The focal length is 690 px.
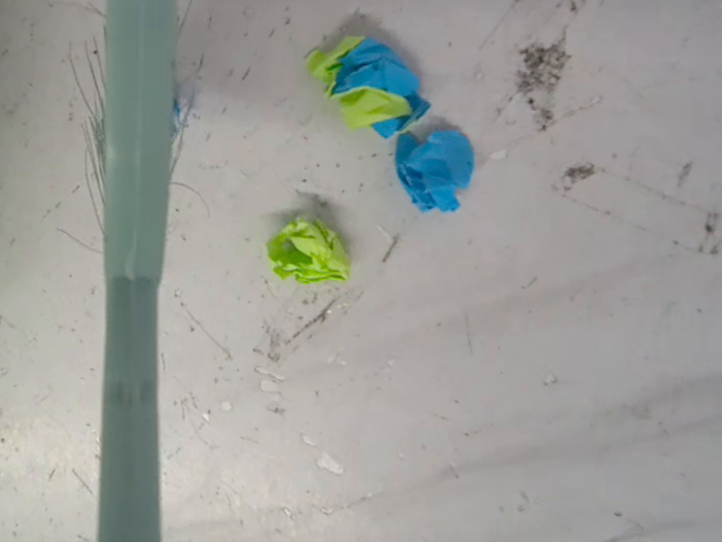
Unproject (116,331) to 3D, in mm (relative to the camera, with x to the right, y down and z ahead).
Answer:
(-33, 8, 92)

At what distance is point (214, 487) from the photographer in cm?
28.1

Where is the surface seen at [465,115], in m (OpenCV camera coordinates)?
(0.033, -0.052, 0.268)

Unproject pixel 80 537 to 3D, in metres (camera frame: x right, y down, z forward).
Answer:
(-0.115, 0.105, 0.279)

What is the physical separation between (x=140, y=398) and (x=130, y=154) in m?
0.03

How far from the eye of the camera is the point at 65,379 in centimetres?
26.7

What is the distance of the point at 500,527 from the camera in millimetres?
293

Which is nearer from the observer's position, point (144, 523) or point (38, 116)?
point (144, 523)

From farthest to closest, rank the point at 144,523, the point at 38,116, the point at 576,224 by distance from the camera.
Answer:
the point at 576,224 → the point at 38,116 → the point at 144,523

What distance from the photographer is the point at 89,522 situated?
0.913 feet

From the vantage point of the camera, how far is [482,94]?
10.51 inches

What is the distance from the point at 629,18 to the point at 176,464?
21.9 cm

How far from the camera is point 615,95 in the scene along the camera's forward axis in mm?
272

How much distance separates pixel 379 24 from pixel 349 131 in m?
0.04

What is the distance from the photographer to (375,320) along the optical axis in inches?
10.88

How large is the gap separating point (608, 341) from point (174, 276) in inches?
5.99

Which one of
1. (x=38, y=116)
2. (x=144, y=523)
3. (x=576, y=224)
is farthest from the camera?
(x=576, y=224)

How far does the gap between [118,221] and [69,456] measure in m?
0.21

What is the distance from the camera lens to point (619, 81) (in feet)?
0.89

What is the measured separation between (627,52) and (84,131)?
19.0cm

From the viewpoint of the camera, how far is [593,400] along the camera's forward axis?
0.29 meters

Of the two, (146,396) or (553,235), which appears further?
(553,235)
